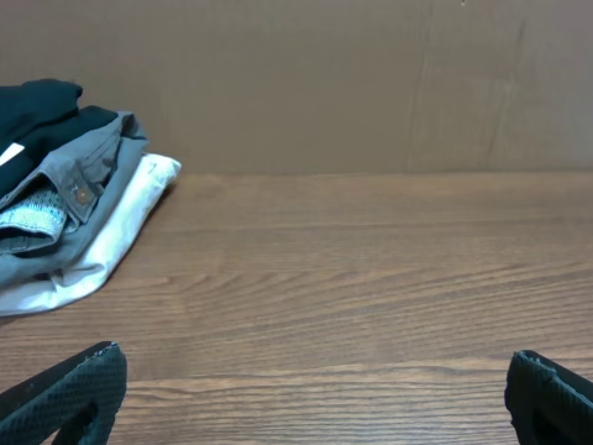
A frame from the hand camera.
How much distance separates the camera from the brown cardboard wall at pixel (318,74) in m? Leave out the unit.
0.552

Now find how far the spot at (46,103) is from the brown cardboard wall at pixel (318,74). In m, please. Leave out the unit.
0.324

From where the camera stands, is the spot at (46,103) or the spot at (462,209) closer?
spot at (46,103)

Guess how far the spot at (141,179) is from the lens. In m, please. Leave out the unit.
0.466

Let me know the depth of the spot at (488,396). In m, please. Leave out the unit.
0.280

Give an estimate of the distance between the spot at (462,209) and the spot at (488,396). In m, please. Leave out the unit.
0.299

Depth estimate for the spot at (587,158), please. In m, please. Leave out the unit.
0.655

